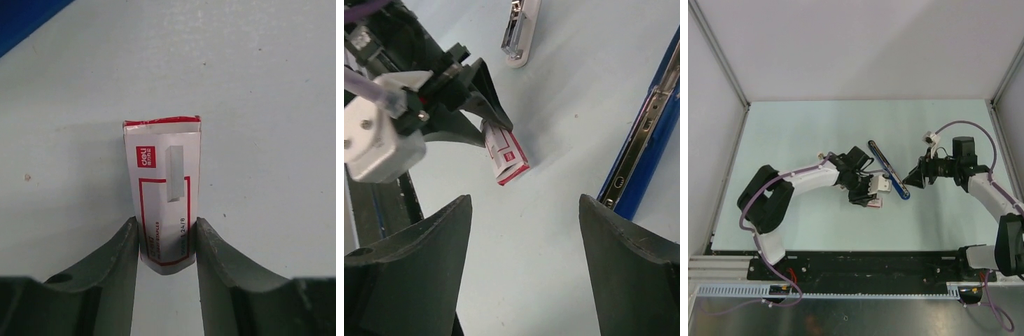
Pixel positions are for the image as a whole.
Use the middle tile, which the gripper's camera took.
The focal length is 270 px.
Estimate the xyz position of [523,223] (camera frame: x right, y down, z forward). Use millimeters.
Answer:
(12, 61, 302)

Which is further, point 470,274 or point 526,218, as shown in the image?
point 470,274

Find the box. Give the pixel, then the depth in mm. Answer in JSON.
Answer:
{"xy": [506, 157], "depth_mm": 288}

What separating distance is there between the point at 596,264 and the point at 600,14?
0.30 m

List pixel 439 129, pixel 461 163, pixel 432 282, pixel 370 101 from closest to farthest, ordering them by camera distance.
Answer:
pixel 432 282 → pixel 370 101 → pixel 439 129 → pixel 461 163

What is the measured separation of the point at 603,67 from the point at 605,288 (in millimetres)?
253

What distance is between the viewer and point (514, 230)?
1.002ft

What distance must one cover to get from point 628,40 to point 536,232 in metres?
0.23

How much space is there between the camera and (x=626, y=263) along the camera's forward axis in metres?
0.08

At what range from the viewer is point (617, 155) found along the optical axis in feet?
0.86

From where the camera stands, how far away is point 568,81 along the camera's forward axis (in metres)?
0.31

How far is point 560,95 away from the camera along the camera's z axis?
31.3 cm

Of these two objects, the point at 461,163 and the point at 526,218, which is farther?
the point at 461,163

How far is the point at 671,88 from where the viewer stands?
0.731ft

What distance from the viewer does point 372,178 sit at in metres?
0.16

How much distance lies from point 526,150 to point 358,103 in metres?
0.20

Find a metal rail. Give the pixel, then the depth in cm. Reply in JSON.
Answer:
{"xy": [653, 115], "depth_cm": 22.4}

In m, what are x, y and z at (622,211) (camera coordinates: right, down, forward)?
(0.096, 0.037, 0.230)

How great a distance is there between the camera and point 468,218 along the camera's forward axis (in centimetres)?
14.3
